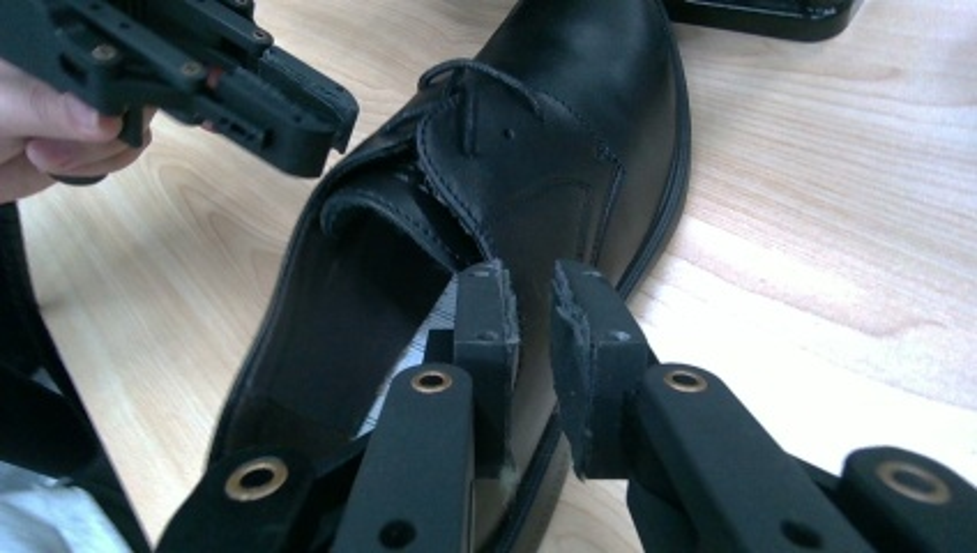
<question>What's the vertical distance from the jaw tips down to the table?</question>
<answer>9.0 cm</answer>
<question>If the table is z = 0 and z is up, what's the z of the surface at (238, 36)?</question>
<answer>10.7 cm</answer>
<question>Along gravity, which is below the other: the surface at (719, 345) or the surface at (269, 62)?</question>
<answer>The surface at (719, 345)</answer>
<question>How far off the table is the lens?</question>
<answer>19.0 cm</answer>
